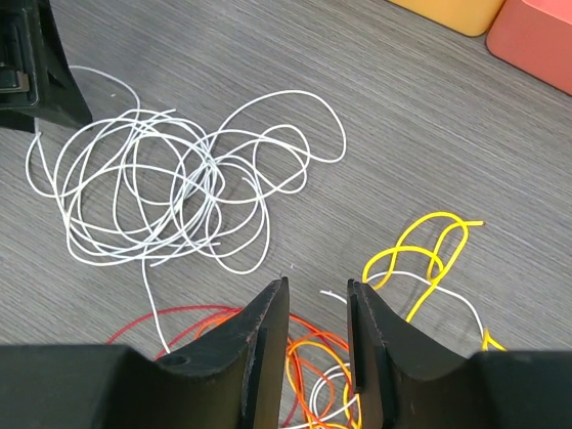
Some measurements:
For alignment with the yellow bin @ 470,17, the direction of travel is right.
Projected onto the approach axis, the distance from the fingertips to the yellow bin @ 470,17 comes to 256 mm.
